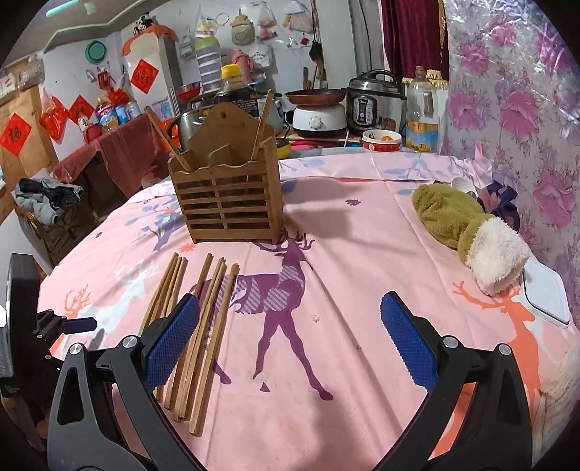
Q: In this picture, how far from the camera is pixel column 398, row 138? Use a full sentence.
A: From where the picture was taken, pixel column 398, row 138 is about 57 cm away.
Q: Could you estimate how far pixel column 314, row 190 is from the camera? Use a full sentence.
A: The estimated depth of pixel column 314, row 190 from the camera is 42 cm.
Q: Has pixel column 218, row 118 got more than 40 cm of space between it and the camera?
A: No.
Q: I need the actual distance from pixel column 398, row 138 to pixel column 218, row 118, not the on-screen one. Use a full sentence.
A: The segment joining pixel column 398, row 138 and pixel column 218, row 118 has a length of 52 cm.
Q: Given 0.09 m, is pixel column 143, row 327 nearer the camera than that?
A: No.
